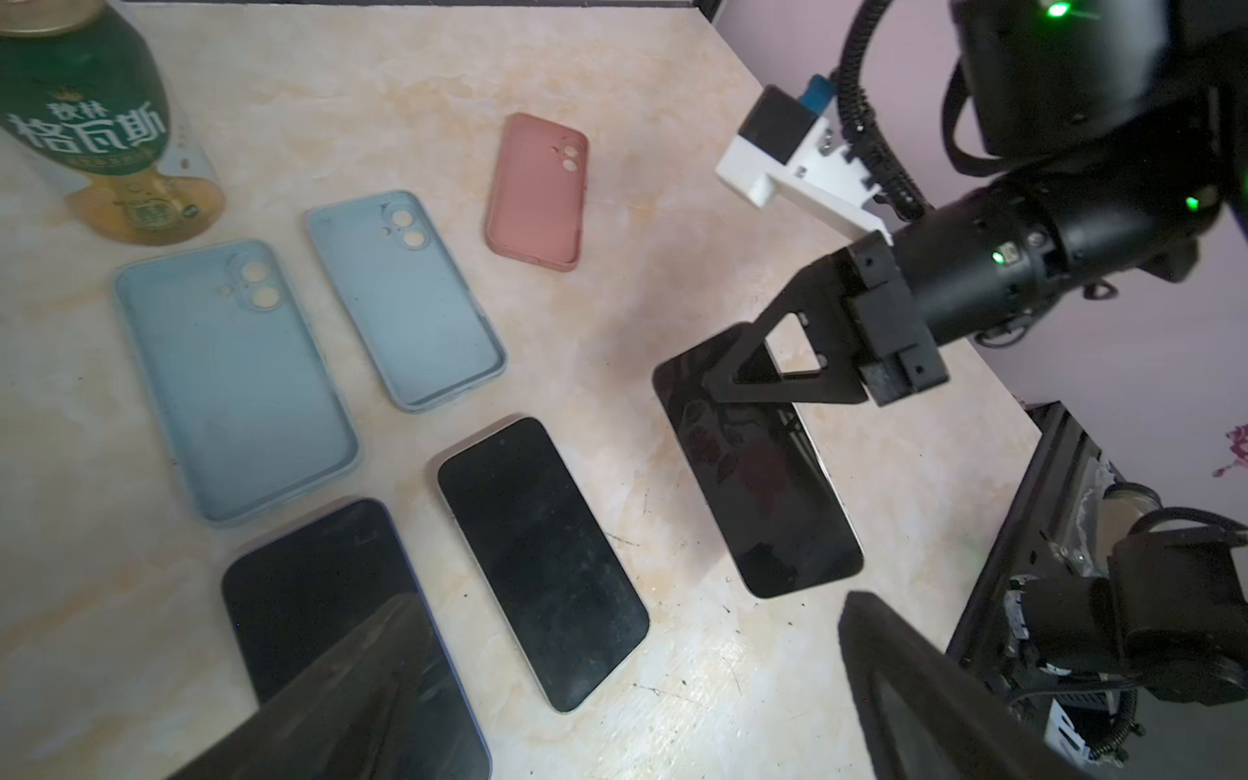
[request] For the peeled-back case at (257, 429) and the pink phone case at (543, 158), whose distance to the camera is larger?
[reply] The pink phone case.
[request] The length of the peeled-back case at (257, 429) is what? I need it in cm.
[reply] 14.9 cm.
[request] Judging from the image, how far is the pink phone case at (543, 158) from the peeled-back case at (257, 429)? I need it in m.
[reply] 0.291 m.
